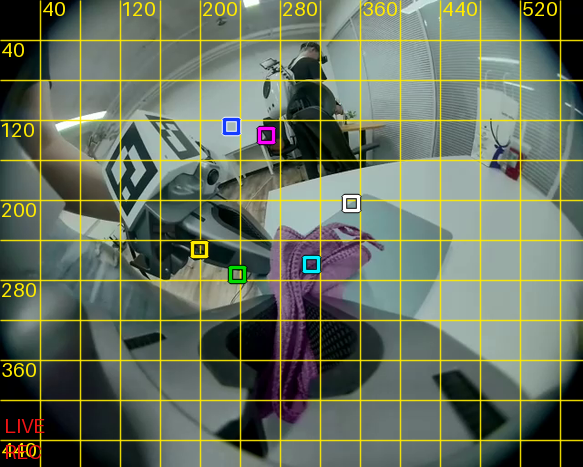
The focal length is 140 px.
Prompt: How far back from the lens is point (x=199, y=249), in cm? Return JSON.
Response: {"answer_cm": 11.0}

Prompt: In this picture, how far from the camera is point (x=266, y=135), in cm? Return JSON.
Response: {"answer_cm": 260.4}

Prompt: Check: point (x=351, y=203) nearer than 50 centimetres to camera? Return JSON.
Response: {"answer": true}

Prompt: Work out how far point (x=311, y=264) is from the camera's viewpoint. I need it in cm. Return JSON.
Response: {"answer_cm": 11.2}

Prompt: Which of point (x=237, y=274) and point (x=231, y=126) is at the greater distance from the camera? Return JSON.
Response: {"answer": "point (x=231, y=126)"}

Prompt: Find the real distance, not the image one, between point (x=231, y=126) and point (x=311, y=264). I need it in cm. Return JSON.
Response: {"answer_cm": 367.6}

